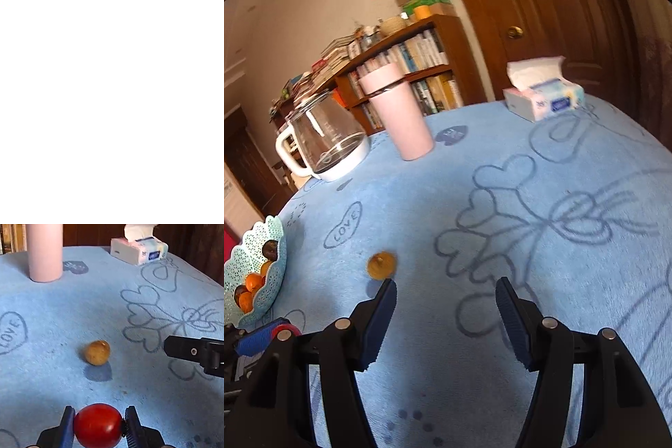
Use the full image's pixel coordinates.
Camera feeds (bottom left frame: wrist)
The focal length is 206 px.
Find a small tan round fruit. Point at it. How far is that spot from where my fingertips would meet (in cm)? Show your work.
Where the fingertips would meet: at (98, 414), depth ≈ 13.1 cm
Small tan round fruit: at (98, 352), depth ≈ 20.8 cm
Ahead = object depth − fingertip depth = 20.8 − 13.1 = 7.7 cm
Right of the fingertips ≈ 0.0 cm
Down from the fingertips ≈ -4.3 cm
Distance = √(ahead² + right² + down²) = √(7.7² + 0.0² + (-4.3)²) = 8.8 cm
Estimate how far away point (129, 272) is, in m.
0.39
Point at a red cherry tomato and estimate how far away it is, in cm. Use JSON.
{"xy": [98, 426], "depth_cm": 10.4}
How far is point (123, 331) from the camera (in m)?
0.26
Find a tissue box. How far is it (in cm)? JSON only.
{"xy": [139, 248], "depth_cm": 40.2}
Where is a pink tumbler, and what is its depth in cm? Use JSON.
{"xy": [45, 239], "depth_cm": 28.8}
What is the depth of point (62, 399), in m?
0.19
